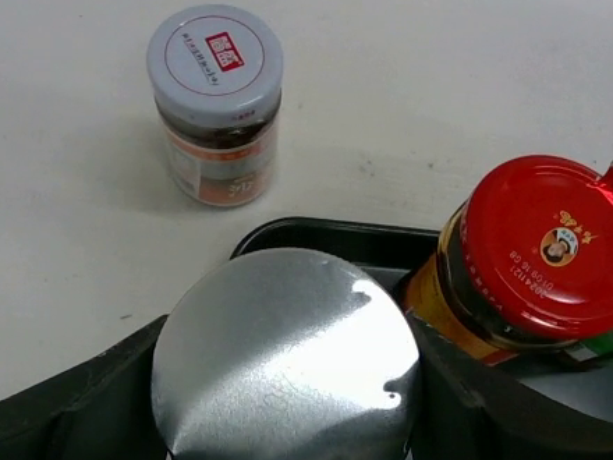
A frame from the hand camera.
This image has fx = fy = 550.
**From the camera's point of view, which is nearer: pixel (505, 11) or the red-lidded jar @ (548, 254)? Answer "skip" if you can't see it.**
The red-lidded jar @ (548, 254).

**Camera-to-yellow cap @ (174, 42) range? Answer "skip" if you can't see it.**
skip

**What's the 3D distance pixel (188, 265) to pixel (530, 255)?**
About 19.0cm.

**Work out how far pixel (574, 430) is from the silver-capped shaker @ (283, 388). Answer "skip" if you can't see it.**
About 5.5cm.

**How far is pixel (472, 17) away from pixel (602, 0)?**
About 11.1cm.

